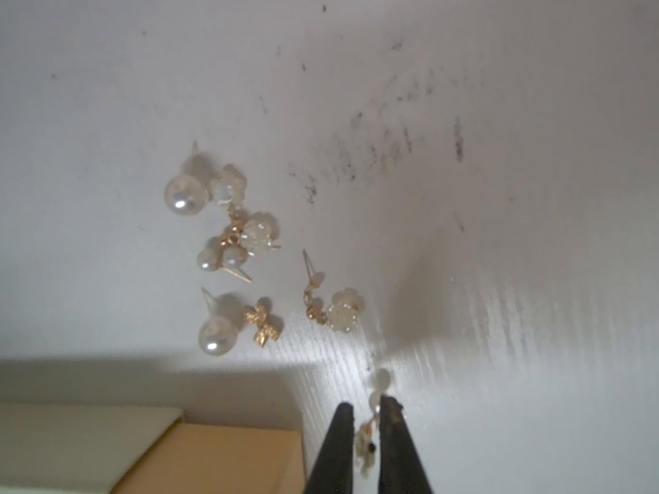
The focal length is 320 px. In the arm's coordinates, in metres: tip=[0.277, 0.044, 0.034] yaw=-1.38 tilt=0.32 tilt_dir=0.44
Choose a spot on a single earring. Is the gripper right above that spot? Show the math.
Single earring: pixel (367, 442)
Spot straight below the gripper: (363, 374)
Gap right in the image ≈ 0.002 m
Gap up in the image ≈ -0.026 m
Image right, in the arm's axes = (cos(yaw), sin(yaw)) = (cos(-1.38), sin(-1.38)) = (0.190, -0.982)
Image up, in the arm's axes = (-sin(yaw), cos(yaw)) = (0.982, 0.190)
Move = gap right × image right + gap up × image up = 0.002 × (0.190, -0.982) + (-0.026) × (0.982, 0.190) = (-0.025, -0.007) m
Goal = tip + move = (0.277, 0.044) + (-0.025, -0.007) = (0.252, 0.037) m
Distance to move = √((-0.025)² + (-0.007)²) = 0.026 m
Lined up (within 0.02 m)? 0.026 ≥ 0.02, so no
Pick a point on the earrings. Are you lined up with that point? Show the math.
Earrings: pixel (238, 251)
Spot straight below the gripper: (363, 374)
Gap right in the image ≈ -0.044 m
Gap up in the image ≈ 0.044 m
Image right, in the arm's axes = (cos(yaw), sin(yaw)) = (cos(-1.38), sin(-1.38)) = (0.190, -0.982)
Image up, in the arm's axes = (-sin(yaw), cos(yaw)) = (0.982, 0.190)
Move = gap right × image right + gap up × image up = -0.044 × (0.190, -0.982) + 0.044 × (0.982, 0.190) = (0.035, 0.052) m
Goal = tip + move = (0.277, 0.044) + (0.035, 0.052) = (0.312, 0.096) m
Distance to move = √(0.035² + 0.052²) = 0.063 m
Lined up (within 0.02 m)? 0.063 ≥ 0.02, so no
